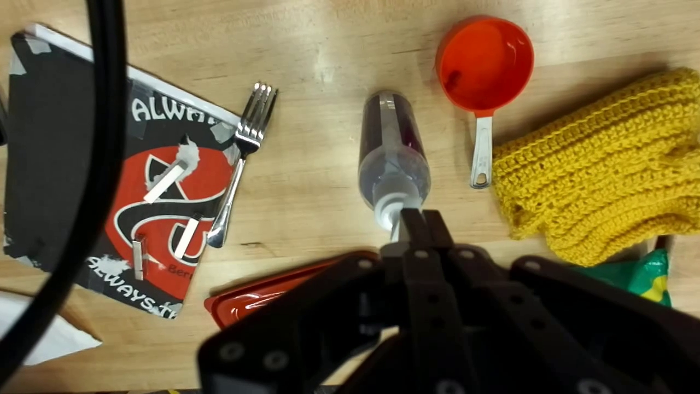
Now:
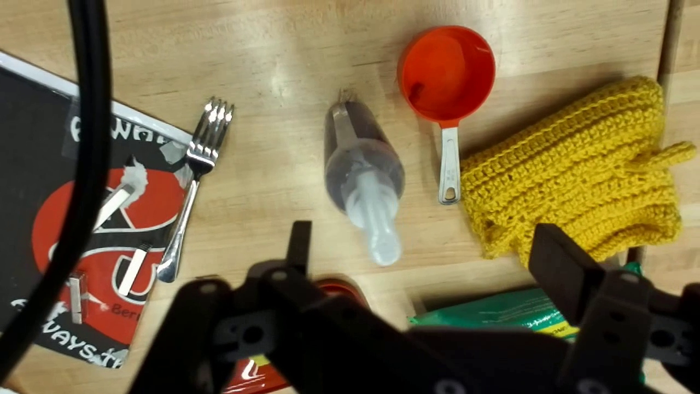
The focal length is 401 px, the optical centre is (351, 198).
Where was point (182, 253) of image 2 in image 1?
[230, 222]
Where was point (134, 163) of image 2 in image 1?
[188, 141]
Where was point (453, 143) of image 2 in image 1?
[487, 132]
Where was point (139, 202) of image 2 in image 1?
[192, 177]
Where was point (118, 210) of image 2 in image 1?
[174, 183]
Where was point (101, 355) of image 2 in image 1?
[159, 307]
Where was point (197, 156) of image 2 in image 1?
[244, 137]
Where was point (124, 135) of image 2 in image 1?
[179, 116]
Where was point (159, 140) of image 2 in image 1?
[210, 121]
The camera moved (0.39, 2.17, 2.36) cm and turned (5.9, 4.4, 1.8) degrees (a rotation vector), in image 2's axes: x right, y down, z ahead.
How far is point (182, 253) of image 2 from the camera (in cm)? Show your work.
In image 1: (230, 222)
Lens distortion: small
Corrected for the turn = (230, 222) rotated by (-5.9, -4.4, -1.8) degrees = (195, 270)
Parallax in y = 270 - 253 = 17 px
Pixels from centre = 270 - 198 = 72 px
Depth = (focal length · move down - pixels from centre · move ahead) / parallax = (401 · 2.17 - 72 · 2.36) / 17 = (870.17 - 169.92) / 17 = 700.25 / 17 = 41.2 cm
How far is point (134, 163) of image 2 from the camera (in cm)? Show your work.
In image 1: (188, 141)
Lens distortion: small
Corrected for the turn = (188, 141) rotated by (-5.9, -4.4, -1.8) degrees = (151, 187)
Parallax in y = 187 - 163 = 24 px
Pixels from centre = 187 - 198 = -11 px
Depth = (focal length · move down - pixels from centre · move ahead) / parallax = (401 · 2.17 - (-11) · 2.36) / 24 = (870.17 - (-25.96)) / 24 = 896.13 / 24 = 37.3 cm
